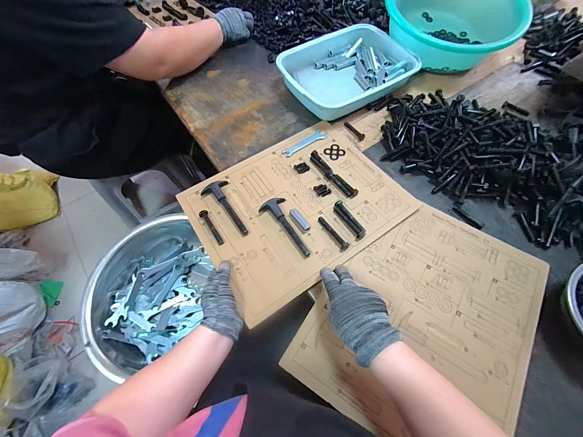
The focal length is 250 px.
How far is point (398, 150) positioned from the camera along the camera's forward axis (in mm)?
539

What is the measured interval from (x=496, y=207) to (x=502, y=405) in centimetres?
34.5

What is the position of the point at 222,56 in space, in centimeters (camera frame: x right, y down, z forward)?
(-20.8, -49.1, 76.5)

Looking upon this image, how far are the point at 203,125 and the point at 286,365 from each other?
54.2 cm

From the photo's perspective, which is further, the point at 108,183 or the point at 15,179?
the point at 15,179

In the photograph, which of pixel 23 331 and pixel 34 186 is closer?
pixel 23 331

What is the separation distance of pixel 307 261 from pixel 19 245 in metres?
1.719

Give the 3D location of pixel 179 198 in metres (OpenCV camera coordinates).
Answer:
(-0.224, -0.040, 0.505)

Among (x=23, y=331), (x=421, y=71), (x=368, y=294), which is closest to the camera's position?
(x=368, y=294)

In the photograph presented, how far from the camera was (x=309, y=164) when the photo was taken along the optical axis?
539 millimetres

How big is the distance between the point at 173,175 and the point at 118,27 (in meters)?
0.476

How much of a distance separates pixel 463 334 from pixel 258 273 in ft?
1.098

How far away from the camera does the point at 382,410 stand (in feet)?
1.122

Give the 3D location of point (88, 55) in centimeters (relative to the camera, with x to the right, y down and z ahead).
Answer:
(-47.3, -37.8, 58.7)

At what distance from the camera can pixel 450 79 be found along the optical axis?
68.9 cm

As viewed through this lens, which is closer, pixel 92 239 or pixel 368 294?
pixel 368 294

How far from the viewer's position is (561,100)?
2.068ft

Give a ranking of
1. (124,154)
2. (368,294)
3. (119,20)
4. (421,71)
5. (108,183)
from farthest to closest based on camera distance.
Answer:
(108,183)
(124,154)
(421,71)
(119,20)
(368,294)

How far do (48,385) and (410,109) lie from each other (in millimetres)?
1431

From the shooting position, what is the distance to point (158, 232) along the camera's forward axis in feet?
2.141

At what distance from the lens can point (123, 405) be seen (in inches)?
11.24

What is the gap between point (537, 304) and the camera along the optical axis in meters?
0.403

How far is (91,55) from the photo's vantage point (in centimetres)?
59.1
